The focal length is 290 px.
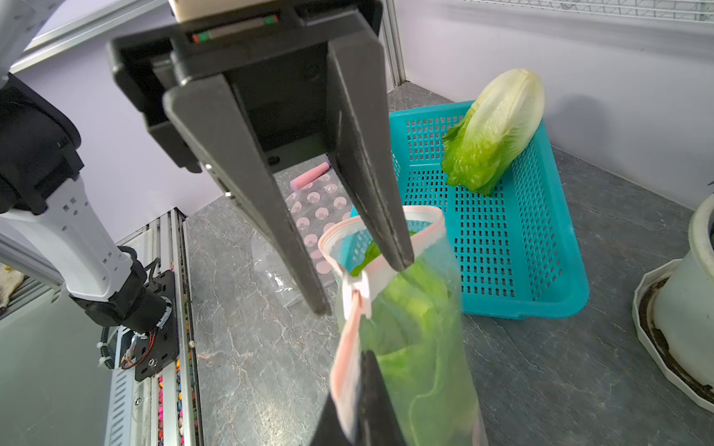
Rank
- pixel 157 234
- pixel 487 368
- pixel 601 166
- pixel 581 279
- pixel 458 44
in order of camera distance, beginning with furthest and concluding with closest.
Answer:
pixel 157 234 → pixel 458 44 → pixel 601 166 → pixel 487 368 → pixel 581 279

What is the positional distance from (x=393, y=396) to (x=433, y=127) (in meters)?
0.500

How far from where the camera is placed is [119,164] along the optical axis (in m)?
0.645

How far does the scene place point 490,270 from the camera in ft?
1.390

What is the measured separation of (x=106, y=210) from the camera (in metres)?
0.689

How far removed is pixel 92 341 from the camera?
0.562m

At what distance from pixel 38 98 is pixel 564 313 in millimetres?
562

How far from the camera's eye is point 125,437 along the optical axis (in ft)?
1.422

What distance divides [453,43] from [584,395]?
62.0 cm

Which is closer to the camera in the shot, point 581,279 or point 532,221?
point 581,279

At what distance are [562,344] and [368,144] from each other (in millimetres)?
380

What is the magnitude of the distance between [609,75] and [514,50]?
158 millimetres

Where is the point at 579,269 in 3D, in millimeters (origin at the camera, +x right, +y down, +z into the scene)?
(217, 42, 284)

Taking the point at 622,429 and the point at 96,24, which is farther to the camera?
the point at 96,24

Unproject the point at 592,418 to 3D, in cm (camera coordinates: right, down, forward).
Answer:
(23.8, 18.4, 30.2)

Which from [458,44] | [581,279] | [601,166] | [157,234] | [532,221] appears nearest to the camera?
[581,279]

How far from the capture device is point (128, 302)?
1.501 ft

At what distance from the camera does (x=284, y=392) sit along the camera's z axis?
1.329 ft

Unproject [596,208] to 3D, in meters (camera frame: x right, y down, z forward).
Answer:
(0.356, -0.021, 0.429)

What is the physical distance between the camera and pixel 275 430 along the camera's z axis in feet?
1.249

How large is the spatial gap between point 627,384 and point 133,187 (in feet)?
3.086

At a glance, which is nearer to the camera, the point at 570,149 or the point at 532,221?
the point at 532,221

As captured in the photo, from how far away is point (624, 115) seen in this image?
0.413 metres
